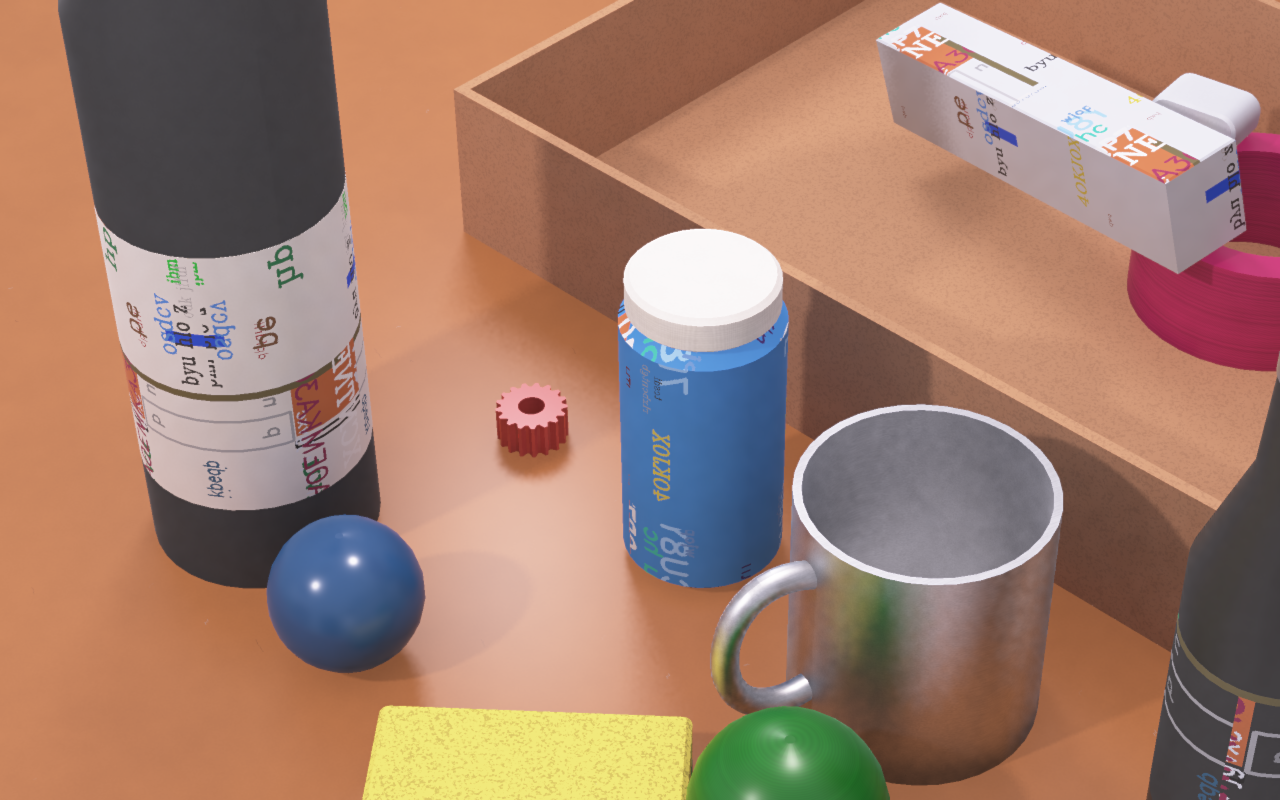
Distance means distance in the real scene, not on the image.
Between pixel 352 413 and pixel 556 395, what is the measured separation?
11.1 centimetres

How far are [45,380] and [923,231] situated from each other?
0.39 meters

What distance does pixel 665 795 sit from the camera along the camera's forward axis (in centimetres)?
83.4

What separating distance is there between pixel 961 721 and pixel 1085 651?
8.8cm

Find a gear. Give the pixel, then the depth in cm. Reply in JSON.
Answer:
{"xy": [532, 420], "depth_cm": 99.9}

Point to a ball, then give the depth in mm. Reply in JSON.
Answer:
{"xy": [345, 594], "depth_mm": 878}

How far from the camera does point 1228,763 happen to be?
2.512ft

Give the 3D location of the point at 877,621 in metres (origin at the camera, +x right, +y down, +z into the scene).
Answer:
(0.078, 0.073, 0.824)

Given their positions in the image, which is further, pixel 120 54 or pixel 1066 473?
pixel 1066 473

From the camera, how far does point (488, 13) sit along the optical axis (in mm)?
1266

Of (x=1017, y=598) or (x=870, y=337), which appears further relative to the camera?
(x=870, y=337)

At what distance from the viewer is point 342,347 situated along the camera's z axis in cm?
90.6

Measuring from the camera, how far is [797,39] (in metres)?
1.24

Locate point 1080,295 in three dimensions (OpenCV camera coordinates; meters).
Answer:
(0.189, -0.045, 1.076)

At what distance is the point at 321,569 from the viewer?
88.0cm

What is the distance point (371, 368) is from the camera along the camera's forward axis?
3.444ft

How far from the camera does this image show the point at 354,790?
87.1 cm

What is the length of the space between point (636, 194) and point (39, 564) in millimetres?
277

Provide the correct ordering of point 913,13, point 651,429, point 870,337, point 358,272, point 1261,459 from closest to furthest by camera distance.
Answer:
point 1261,459 → point 651,429 → point 870,337 → point 358,272 → point 913,13
